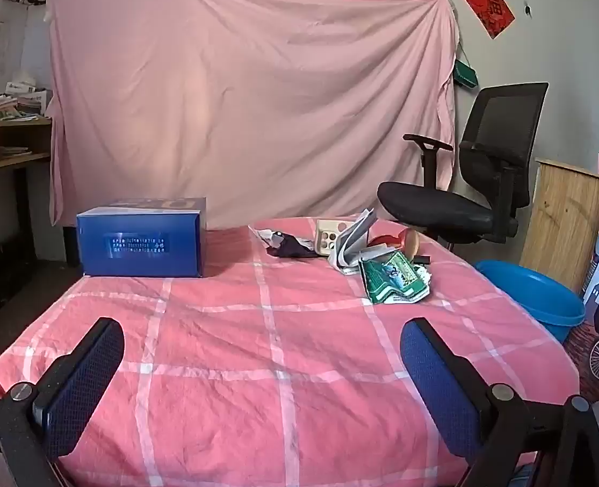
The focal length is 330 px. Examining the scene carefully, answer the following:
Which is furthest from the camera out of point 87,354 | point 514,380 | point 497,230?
point 497,230

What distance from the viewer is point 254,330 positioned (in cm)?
28.6

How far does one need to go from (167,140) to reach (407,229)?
1144 mm

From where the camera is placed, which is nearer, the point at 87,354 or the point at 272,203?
the point at 87,354

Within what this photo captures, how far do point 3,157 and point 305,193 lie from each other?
1.238 meters

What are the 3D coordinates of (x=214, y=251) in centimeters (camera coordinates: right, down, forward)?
(-12.2, 1.2, 46.4)

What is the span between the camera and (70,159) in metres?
1.122

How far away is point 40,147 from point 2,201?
1.307 ft

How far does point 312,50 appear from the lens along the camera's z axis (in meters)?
1.251

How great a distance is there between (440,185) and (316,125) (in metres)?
0.664

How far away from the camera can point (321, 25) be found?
121.9cm

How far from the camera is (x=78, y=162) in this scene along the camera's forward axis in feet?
3.749

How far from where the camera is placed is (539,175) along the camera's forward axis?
0.864 meters

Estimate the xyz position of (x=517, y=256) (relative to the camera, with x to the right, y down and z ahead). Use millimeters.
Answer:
(1344, 94, 1705)

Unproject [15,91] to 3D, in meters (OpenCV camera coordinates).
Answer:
(-1.209, -0.655, 0.912)

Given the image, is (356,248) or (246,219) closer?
(356,248)

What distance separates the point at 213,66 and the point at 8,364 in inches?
52.65

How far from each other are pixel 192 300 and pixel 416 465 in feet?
0.851

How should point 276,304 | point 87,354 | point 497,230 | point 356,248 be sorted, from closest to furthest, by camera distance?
point 87,354
point 276,304
point 356,248
point 497,230

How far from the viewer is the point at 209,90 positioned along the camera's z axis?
123.5 centimetres

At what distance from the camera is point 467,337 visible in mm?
296

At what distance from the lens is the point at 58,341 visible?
0.210 m
